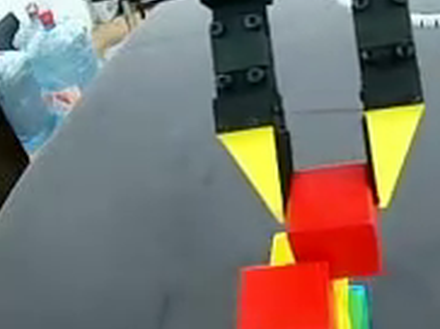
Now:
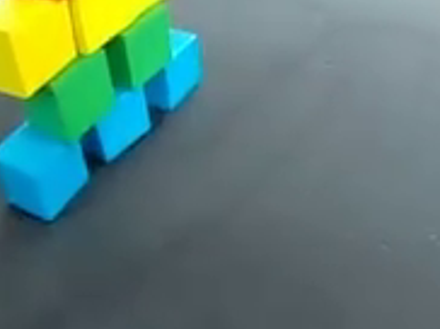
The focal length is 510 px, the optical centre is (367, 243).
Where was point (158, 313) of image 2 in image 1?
out of view
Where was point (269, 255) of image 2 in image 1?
out of view
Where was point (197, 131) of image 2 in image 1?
out of view
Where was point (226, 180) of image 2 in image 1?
out of view
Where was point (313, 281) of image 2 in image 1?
out of view
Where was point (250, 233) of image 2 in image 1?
out of view
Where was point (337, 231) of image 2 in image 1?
out of view
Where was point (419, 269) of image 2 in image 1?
out of view
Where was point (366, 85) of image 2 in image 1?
out of view
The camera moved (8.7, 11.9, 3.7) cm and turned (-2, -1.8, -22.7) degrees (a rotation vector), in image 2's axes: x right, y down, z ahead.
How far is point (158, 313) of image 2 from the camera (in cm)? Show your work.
Same point in image 1: out of view, so can't triangulate
Estimated depth: about 17.7 cm
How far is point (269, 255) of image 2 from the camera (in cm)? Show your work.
Same point in image 1: out of view, so can't triangulate
Estimated depth: about 20.1 cm
